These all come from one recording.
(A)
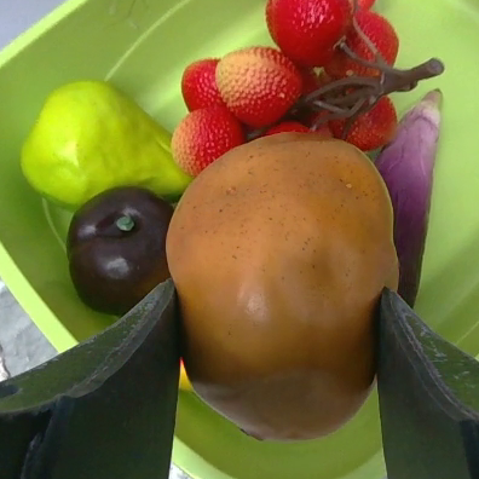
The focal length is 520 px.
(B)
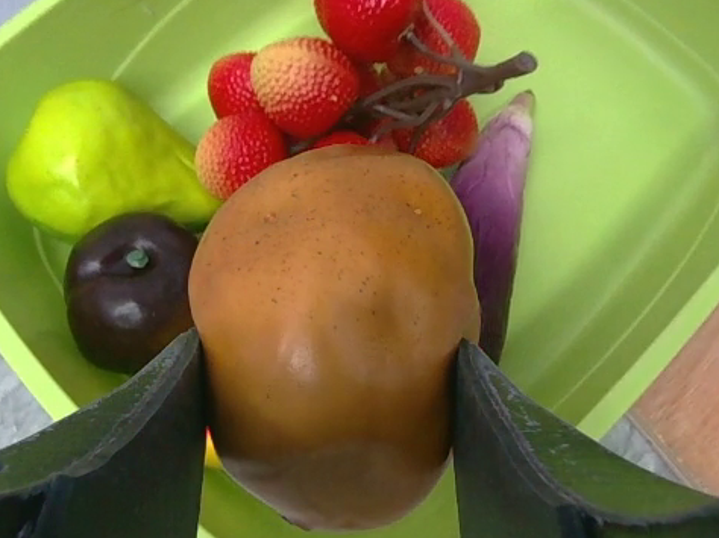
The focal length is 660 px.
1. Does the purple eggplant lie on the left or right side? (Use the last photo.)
right
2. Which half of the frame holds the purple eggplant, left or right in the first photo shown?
right
